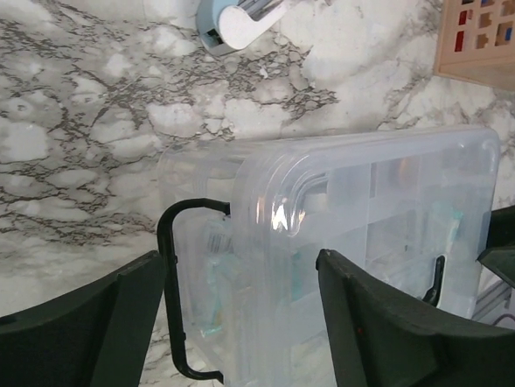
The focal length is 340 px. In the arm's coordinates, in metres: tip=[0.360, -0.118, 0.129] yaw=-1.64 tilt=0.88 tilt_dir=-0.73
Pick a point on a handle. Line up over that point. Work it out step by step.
Handle: pixel (164, 234)
Where the gripper would land: (240, 257)
Gap right in the image ≈ -0.014 m
Gap up in the image ≈ 0.001 m
Image right, in the arm's axes = (cos(yaw), sin(yaw)) = (cos(-1.64), sin(-1.64)) = (-0.069, -0.998)
Image up, in the arm's axes = (-sin(yaw), cos(yaw)) = (0.998, -0.069)
Move = gap right × image right + gap up × image up = -0.014 × (-0.069, -0.998) + 0.001 × (0.998, -0.069) = (0.002, 0.014) m
Goal = tip + move = (0.360, -0.118) + (0.002, 0.014) = (0.362, -0.104) m
Length of the move = √(0.002² + 0.014²) = 0.014 m
Lined up to begin with (within 0.02 m)? 0.014 < 0.02, so yes
